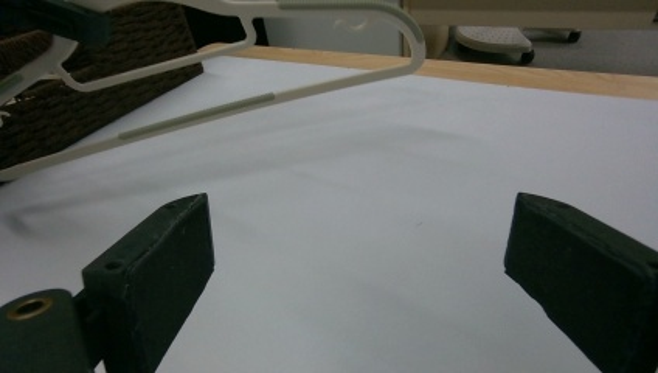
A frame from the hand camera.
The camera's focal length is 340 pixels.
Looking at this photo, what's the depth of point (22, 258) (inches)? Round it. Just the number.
11
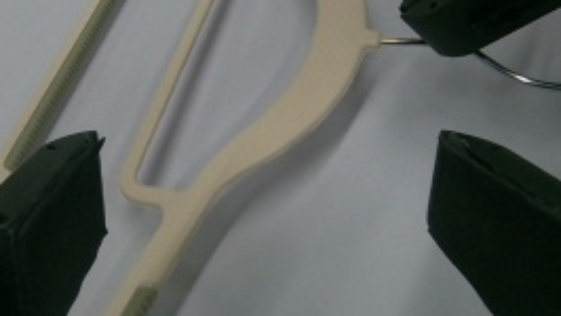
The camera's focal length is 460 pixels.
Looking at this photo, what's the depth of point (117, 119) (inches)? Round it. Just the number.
7
